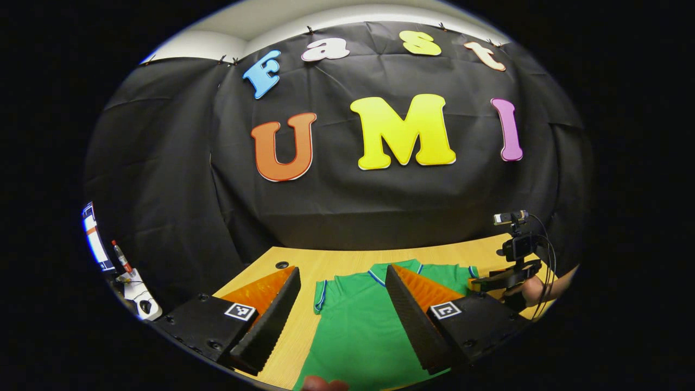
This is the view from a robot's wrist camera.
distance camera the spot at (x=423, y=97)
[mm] 494 millimetres
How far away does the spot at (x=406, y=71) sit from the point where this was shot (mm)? 474 millimetres
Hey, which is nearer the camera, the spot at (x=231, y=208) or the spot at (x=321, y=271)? the spot at (x=321, y=271)
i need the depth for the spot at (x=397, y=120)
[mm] 534 millimetres
